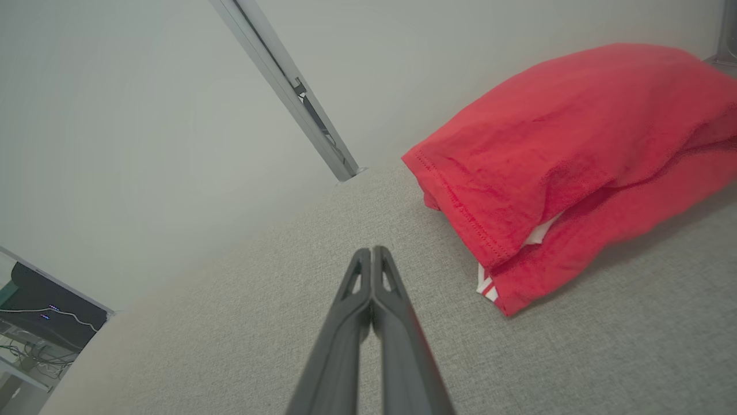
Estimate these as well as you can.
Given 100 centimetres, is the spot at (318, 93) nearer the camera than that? Yes.
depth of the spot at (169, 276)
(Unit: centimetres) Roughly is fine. It's 93 centimetres away.
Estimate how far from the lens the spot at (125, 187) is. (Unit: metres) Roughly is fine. About 0.75 metres.
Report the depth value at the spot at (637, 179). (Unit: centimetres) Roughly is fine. 17 centimetres.
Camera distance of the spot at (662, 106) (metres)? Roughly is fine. Maybe 0.17 metres.
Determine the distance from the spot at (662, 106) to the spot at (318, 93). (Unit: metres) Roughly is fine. Estimated: 0.63 metres.
